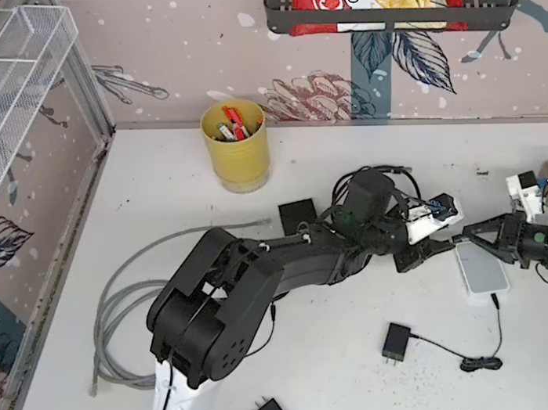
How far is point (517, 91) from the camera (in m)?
1.224
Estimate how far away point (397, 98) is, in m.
1.237
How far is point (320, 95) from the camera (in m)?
1.225
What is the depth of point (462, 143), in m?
1.200
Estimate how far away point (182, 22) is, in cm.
108.9
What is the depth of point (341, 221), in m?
0.807
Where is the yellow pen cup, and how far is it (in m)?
(237, 142), 1.003 m
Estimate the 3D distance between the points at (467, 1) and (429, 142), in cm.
33.6
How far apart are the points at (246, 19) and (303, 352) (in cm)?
61.8
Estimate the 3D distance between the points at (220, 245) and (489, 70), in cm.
79.9
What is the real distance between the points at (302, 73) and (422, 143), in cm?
29.1
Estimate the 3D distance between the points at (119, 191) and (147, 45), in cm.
29.5
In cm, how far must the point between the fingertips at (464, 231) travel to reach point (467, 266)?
8.0
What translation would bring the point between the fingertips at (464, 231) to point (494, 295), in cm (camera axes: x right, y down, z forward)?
5.5, 10.9, 2.3
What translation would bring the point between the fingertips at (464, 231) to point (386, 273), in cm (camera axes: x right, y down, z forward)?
-13.1, 5.9, -5.0
